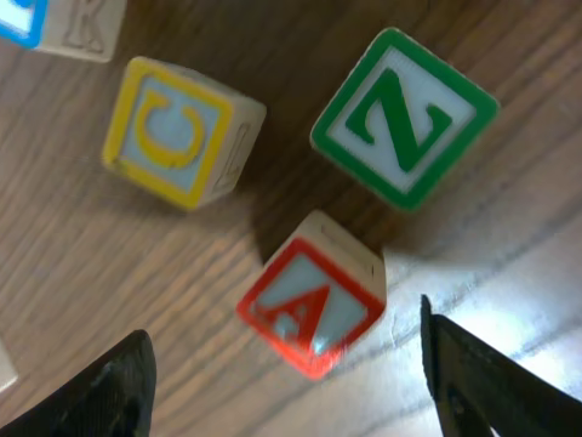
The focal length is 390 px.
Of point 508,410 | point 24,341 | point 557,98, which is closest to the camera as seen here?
point 508,410

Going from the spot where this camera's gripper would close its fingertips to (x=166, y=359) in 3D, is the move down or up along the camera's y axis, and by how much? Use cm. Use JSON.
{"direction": "down", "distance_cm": 2.1}

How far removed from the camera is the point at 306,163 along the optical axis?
0.12 metres

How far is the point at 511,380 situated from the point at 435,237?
59 millimetres

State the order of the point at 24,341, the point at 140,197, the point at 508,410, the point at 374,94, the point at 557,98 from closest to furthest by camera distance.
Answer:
1. the point at 508,410
2. the point at 374,94
3. the point at 557,98
4. the point at 140,197
5. the point at 24,341

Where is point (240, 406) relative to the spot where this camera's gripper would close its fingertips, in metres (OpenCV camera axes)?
(-0.016, 0.037, 0.054)

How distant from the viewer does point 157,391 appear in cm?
15.6

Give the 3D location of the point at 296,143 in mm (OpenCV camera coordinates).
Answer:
(2, -23, 123)

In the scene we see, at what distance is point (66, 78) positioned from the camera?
0.13m

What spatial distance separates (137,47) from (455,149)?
103mm

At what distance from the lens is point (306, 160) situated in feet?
0.40

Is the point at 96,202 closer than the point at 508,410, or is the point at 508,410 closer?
the point at 508,410

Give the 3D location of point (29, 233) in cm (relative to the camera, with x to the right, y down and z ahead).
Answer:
(-10.4, 0.6, 15.2)

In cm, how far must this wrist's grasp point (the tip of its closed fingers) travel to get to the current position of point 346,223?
4.9

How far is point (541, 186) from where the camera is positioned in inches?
4.38

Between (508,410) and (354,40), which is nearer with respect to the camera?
(508,410)

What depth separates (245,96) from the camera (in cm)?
12.1

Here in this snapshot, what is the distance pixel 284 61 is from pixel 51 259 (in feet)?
0.39

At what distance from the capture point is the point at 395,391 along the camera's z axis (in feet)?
0.44

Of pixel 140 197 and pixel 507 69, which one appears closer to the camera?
pixel 507 69

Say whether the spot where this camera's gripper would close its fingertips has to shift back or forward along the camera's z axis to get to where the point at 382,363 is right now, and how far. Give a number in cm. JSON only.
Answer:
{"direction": "forward", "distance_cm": 3.8}

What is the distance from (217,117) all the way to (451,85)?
0.173 ft

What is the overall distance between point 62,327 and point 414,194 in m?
0.15

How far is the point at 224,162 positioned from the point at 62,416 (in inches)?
2.61

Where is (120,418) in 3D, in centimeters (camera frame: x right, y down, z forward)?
(-3.3, 3.9, 7.6)

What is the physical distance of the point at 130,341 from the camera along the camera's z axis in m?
0.09

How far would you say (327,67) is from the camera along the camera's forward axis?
116 mm
